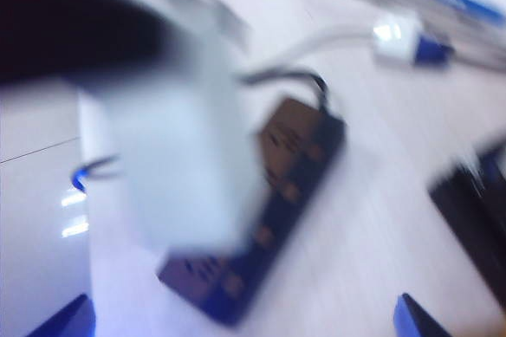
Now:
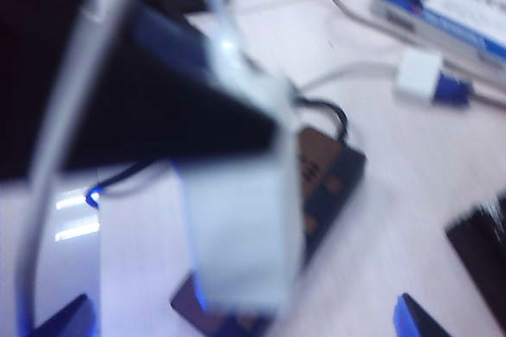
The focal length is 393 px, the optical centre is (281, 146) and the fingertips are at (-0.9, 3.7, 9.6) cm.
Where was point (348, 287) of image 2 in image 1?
[333, 251]
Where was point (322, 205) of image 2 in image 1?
[303, 172]
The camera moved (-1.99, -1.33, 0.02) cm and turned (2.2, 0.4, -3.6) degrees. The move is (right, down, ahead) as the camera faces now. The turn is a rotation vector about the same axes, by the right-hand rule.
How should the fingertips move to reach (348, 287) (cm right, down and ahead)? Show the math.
Same point in image 1: (333, 251)
Lens distortion: small
Without the rotation = (333, 251) rotated by (-2.2, -0.4, 3.6) degrees = (324, 270)
Parallax in x = 324 - 348 = -24 px
Pixels from centre = 324 - 281 = 43 px
Depth = (focal length × move right - pixels from centre × move ahead) / parallax = (393 × (-1.99) - 43 × 0.02) / (-24) = (-782.07 - 0.86) / (-24) = -782.93 / (-24) = 32.6 cm
Right of the camera = (x - centre x) × depth / focal length = (348 - 281) × 32.6 / 393 = 5.6 cm
Down from the camera = (y - centre y) × depth / focal length = (287 - 146) × 32.6 / 393 = 11.7 cm
Offset = (right, down, depth) - fingertips = (5.6, 11.7, 32.6) - (-0.9, 3.7, 9.6) = (6.5, 8.0, 23.0) cm
Would the fingertips close on that exact spot? no
